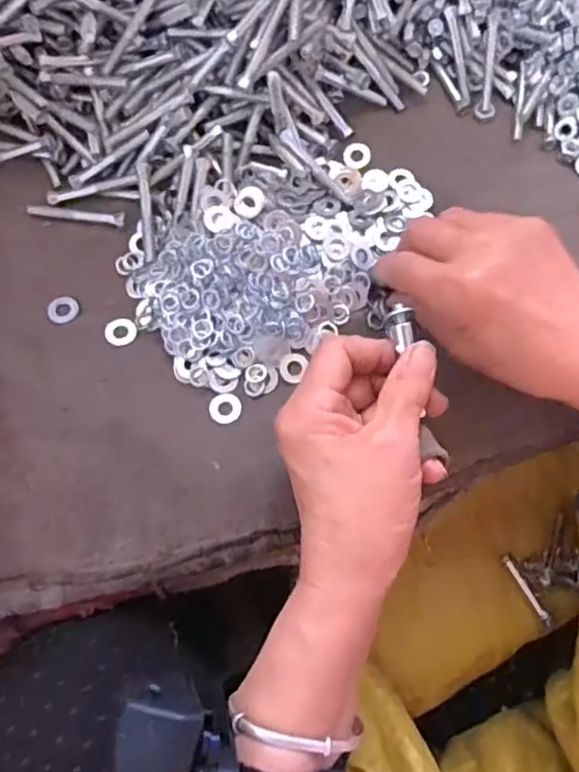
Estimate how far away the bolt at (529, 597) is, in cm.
45.1
